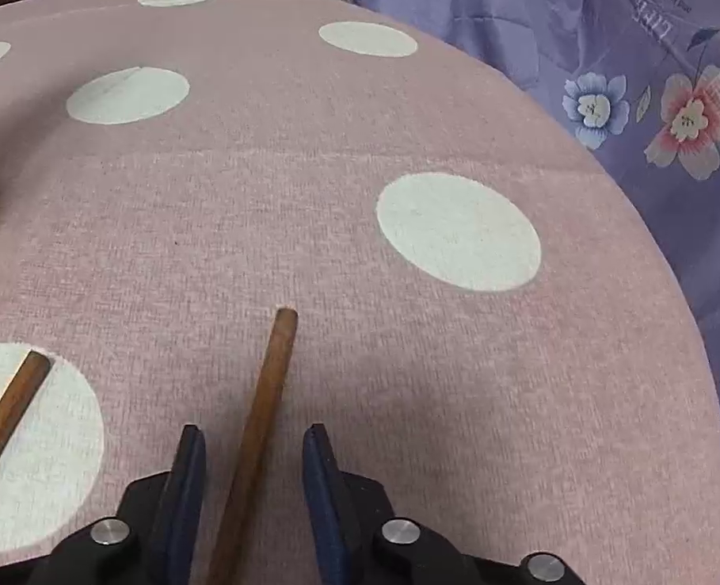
Along the camera's viewing axis, the table at pixel (x=331, y=138) is twenty-two centimetres out.
The scene depth at the spot at (x=586, y=42) is sixty-seven centimetres.
The spot at (x=593, y=228) lies at roughly twenty-two centimetres from the camera.
